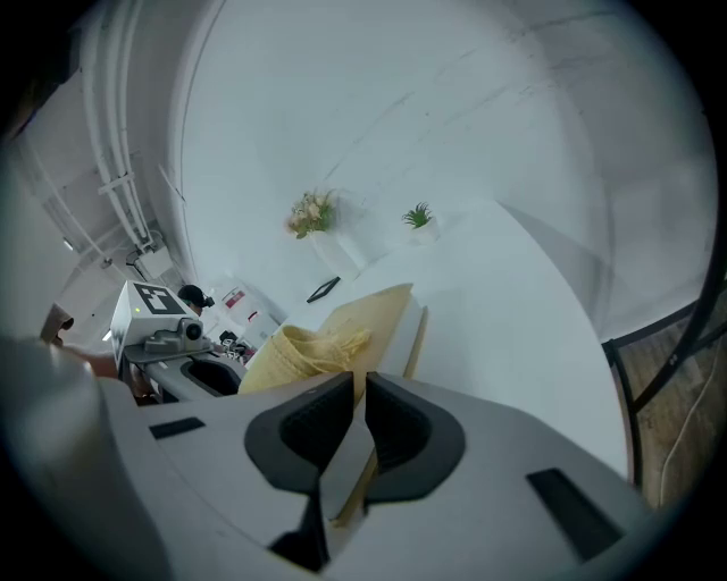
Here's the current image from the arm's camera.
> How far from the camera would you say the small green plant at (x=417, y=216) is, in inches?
Somewhere near 14.5 in.
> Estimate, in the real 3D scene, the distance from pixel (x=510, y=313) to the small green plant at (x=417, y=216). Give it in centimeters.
approx 30.9 cm
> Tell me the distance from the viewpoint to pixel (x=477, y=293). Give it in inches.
Estimated at 6.8 in.
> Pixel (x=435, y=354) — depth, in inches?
Maybe 6.0 in.
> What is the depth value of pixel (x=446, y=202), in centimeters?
Looks like 38.3 cm.
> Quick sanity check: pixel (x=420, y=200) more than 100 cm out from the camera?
No
